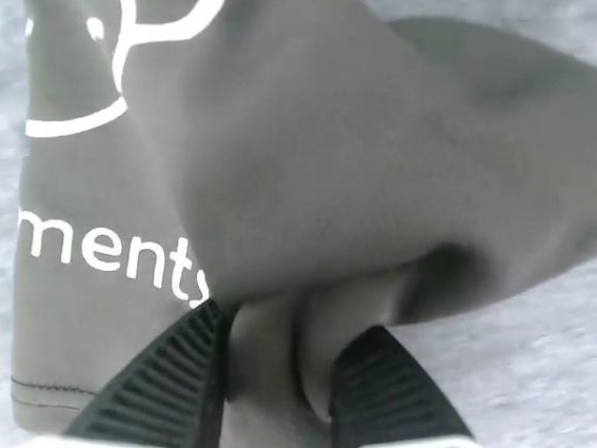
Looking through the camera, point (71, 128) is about 140 mm away.
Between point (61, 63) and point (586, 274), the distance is 182 mm.
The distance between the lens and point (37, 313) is 157 mm.
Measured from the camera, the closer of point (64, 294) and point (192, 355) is point (192, 355).
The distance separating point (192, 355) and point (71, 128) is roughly 81 mm.
